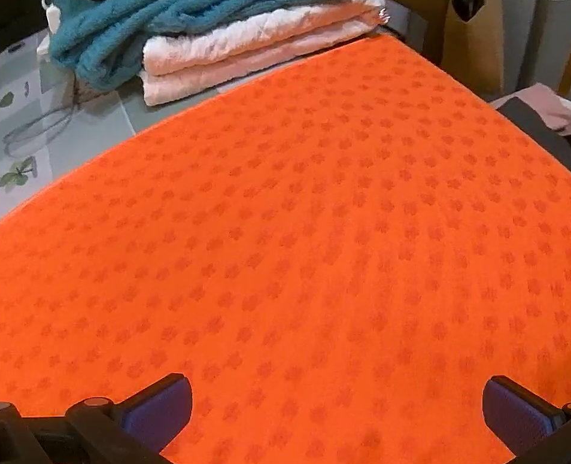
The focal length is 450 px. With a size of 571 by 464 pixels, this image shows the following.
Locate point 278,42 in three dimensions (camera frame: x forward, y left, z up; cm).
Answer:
(44.7, 1.2, 20.0)

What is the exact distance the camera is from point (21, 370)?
0.952 ft

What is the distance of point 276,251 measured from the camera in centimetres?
32.0

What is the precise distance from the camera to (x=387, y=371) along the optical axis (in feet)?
0.84

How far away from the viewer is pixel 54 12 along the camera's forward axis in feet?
1.76

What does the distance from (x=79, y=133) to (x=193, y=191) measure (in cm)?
19.2

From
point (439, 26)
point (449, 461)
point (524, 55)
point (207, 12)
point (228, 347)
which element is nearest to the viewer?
point (449, 461)

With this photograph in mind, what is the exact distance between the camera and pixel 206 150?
1.299ft

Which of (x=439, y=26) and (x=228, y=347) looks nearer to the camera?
(x=228, y=347)

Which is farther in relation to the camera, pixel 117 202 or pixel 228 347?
pixel 117 202

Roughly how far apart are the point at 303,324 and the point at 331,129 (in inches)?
7.38

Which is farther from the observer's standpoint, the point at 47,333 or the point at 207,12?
the point at 207,12

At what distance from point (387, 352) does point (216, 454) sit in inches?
4.79

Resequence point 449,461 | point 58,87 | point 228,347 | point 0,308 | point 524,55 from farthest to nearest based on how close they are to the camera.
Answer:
point 524,55 > point 58,87 > point 0,308 > point 228,347 > point 449,461

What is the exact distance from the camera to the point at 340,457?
0.23 meters

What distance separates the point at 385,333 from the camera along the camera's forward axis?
271 millimetres

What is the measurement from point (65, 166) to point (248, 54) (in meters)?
0.22

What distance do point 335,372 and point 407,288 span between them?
7.4cm

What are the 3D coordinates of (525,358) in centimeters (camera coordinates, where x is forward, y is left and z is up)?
(24.5, -15.0, -7.8)

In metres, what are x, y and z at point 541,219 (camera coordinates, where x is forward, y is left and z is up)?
(0.306, -0.195, 0.013)

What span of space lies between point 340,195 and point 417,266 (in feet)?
0.27

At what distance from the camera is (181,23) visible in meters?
0.38

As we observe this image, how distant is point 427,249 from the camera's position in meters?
0.30
